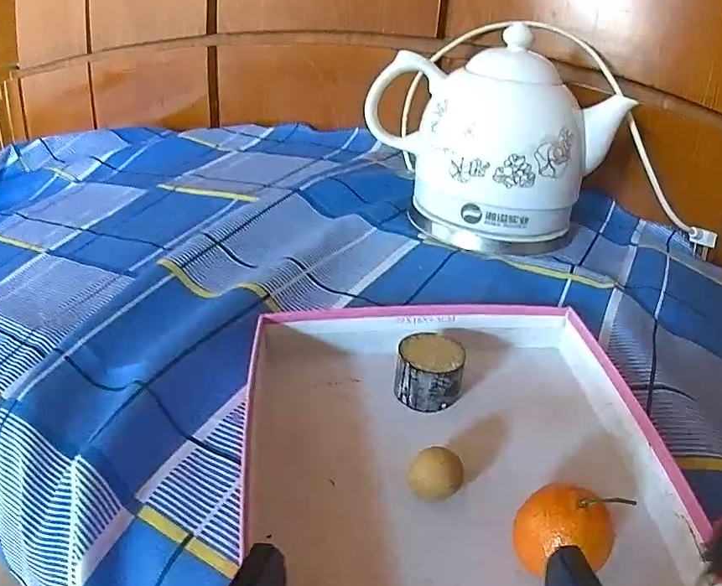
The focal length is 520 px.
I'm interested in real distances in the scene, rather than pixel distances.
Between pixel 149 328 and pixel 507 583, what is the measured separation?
266mm

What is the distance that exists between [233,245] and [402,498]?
26.5cm

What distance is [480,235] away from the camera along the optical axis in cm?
42.8

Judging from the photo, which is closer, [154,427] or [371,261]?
[154,427]

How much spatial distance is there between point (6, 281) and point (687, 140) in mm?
702

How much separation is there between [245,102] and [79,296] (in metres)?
0.50

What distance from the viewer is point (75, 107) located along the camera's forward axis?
3.233 ft

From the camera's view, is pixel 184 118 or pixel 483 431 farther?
pixel 184 118

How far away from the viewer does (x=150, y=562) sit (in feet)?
0.61

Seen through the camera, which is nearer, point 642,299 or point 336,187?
point 642,299

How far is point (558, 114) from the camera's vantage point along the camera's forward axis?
38.6cm

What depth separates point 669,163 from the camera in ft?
1.62

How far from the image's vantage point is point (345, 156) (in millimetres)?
642

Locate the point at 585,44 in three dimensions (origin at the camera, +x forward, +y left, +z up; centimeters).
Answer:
(46.4, -22.1, 27.6)

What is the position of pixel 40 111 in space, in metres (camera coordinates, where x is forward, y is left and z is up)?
(1.063, 0.798, 0.506)

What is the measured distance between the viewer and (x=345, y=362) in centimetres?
29.2

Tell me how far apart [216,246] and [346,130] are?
1.212ft

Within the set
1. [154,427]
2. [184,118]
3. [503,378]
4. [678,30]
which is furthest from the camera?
[184,118]

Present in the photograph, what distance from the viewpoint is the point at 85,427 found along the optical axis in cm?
24.9

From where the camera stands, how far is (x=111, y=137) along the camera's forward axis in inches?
29.40

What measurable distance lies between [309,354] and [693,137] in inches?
18.74

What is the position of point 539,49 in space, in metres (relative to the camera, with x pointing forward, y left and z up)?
(0.520, -0.189, 0.290)

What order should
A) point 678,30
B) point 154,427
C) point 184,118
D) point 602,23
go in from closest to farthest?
point 154,427 → point 678,30 → point 602,23 → point 184,118
